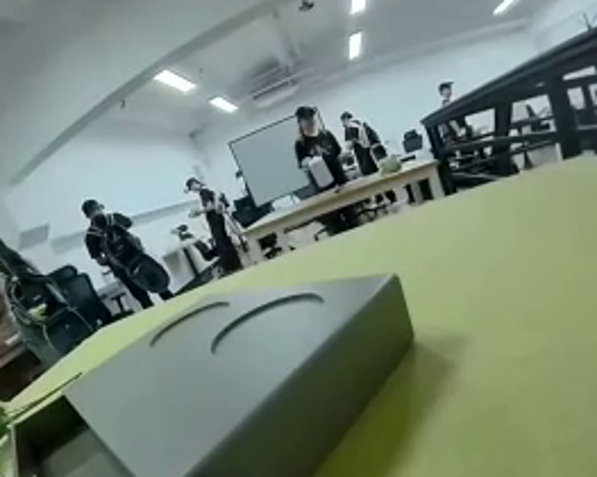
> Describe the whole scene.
A tilted view shows a bright room with white walls and ceiling lights, where several people in dark clothes and caps stand around tables. A grey box-like object with curved grooves on top sits in the foreground on a yellow-green surface. A large white board stands behind the people, and dark railing-like structures are on the right.
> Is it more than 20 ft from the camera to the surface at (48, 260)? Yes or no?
No
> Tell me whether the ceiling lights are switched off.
No, they are on.
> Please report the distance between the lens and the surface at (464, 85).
18.8 ft
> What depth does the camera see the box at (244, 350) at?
0.6 ft
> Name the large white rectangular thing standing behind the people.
A whiteboard
